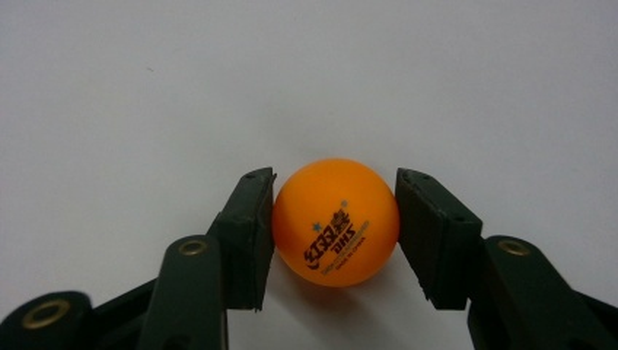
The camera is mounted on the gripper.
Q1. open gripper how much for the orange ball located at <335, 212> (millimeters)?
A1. About 32 mm.

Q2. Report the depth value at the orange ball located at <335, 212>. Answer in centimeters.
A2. About 7.0 cm.

